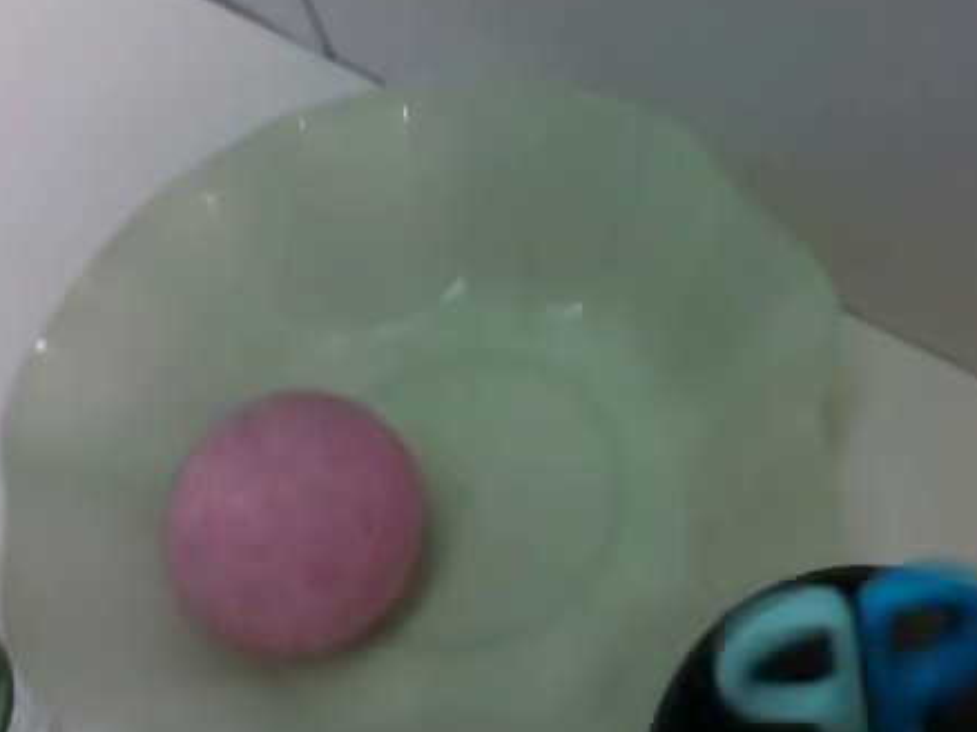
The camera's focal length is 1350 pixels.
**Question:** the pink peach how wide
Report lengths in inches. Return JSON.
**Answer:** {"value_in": 2.5}

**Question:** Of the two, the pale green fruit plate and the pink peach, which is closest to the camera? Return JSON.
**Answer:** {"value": "pink peach"}

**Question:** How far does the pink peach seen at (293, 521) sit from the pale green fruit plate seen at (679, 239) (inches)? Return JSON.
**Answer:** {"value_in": 5.1}

